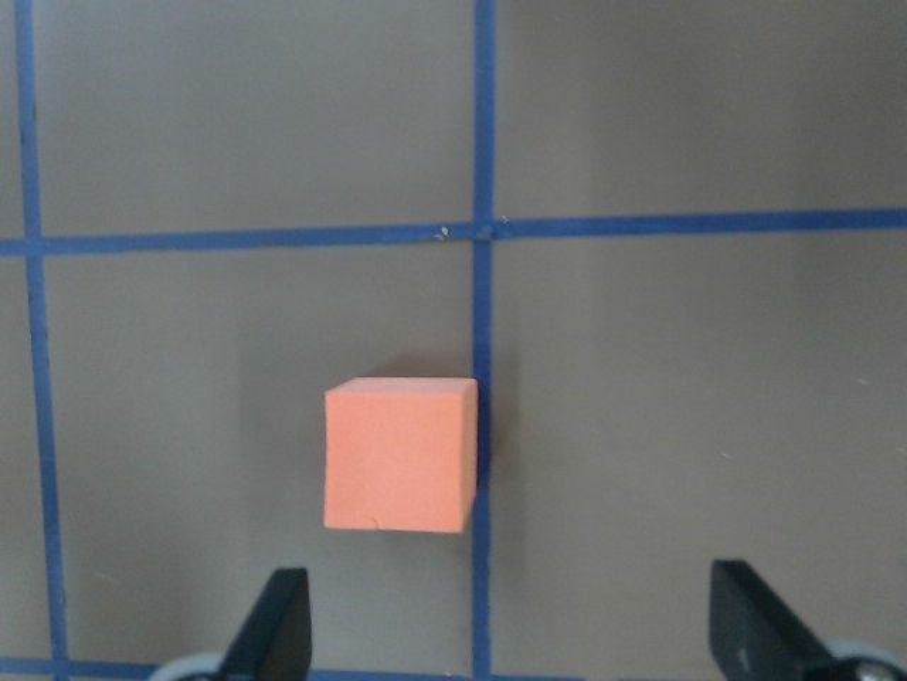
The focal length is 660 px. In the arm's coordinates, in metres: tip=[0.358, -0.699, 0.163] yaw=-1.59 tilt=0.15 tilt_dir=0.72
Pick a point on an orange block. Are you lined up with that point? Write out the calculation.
Orange block: pixel (401, 433)
Going straight down, the gripper lands at: (517, 457)
Error right in the image ≈ -0.046 m
Error up in the image ≈ 0.021 m
Image right, in the arm's axes = (cos(yaw), sin(yaw)) = (cos(-1.59), sin(-1.59)) = (-0.019, -1.000)
Image up, in the arm's axes = (-sin(yaw), cos(yaw)) = (1.000, -0.019)
Move = error right · image right + error up · image up = -0.046 · (-0.019, -1.000) + 0.021 · (1.000, -0.019) = (0.022, 0.046) m
New position = tip + move = (0.358, -0.699) + (0.022, 0.046) = (0.380, -0.653) m
Length of the move = √(0.022² + 0.046²) = 0.051 m
Lined up (within 0.02 m)? 0.051 ≥ 0.02, so no
